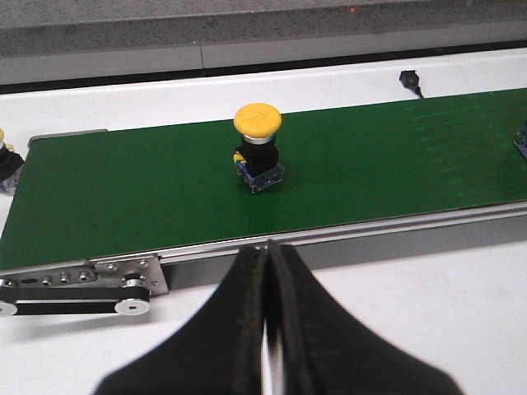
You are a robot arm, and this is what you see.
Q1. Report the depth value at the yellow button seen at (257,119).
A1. around 0.311 meters

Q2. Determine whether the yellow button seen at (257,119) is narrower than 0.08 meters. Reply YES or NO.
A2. YES

